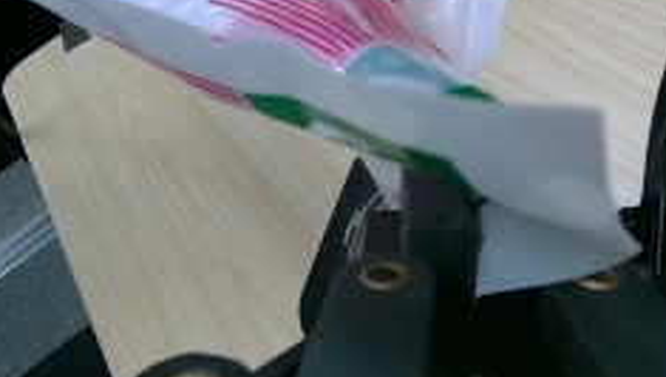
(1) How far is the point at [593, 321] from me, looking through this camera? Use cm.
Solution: 6.4 centimeters
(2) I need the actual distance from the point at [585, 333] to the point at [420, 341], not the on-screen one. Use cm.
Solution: 1.7 centimeters
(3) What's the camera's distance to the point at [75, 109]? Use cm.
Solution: 41.6 centimeters
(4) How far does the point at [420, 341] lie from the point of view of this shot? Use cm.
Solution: 6.4 centimeters
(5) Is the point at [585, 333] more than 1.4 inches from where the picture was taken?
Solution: Yes
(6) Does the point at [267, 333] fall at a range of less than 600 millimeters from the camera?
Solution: Yes
